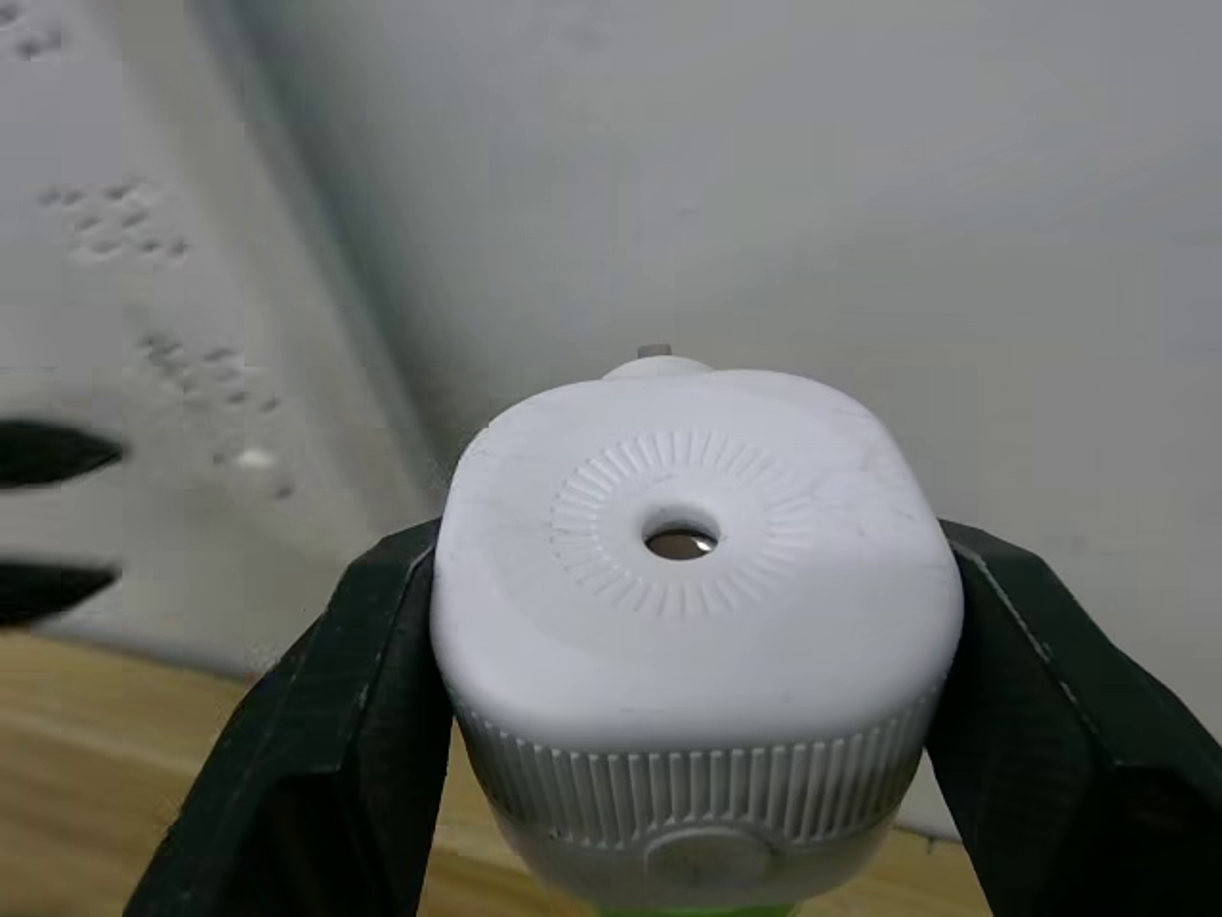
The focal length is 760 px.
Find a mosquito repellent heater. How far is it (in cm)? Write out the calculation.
Pixel: (697, 600)
Endpoints: (434, 632), (957, 632)
Span in the image = 957 - 434 = 523 px
Actual span: about 5.0 cm
Depth = focal length * actual span / span in the image = 760 * 5.0 / 523 = 7.3 cm
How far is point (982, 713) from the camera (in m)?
0.07
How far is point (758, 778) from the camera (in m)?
0.07
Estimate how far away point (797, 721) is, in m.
0.07
